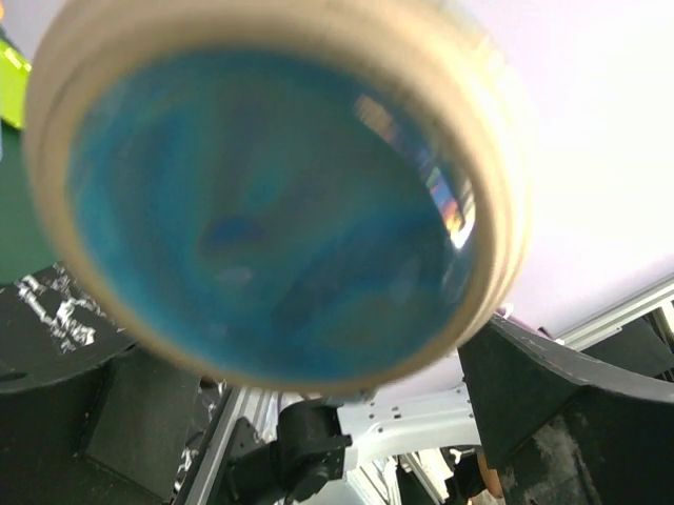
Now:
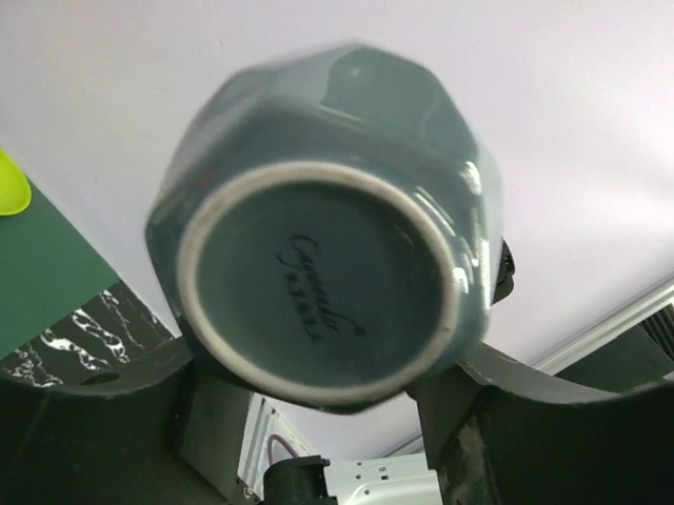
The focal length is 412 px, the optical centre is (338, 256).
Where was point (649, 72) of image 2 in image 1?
out of view
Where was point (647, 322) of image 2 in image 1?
[651, 317]
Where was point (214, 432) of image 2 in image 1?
on the gripper
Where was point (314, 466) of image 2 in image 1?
[327, 408]
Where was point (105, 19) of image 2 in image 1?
out of view
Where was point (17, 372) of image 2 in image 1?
[55, 285]
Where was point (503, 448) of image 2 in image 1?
on the gripper
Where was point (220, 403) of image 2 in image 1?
on the gripper
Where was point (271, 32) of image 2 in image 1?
out of view
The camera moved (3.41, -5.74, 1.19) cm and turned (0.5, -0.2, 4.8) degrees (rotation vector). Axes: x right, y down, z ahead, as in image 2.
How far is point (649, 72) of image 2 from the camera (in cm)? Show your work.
Same point in image 1: out of view, so can't triangulate
Estimated depth ≈ 63.8 cm
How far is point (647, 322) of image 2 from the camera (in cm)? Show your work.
Same point in image 1: (651, 317)
Lens distortion: small
Corrected for the turn = (651, 317) rotated by (-0.5, 0.2, -4.8) degrees = (658, 294)
Shift in y = 294 - 322 = -28 px
Pixels from centre = 294 - 256 = 38 px
Depth = (focal length * move down - pixels from centre * move ahead) / shift = (412 * (-5.74) - 38 * 1.19) / (-28) = (-2364.88 - 45.22) / (-28) = -2410.1 / (-28) = 86.1 cm
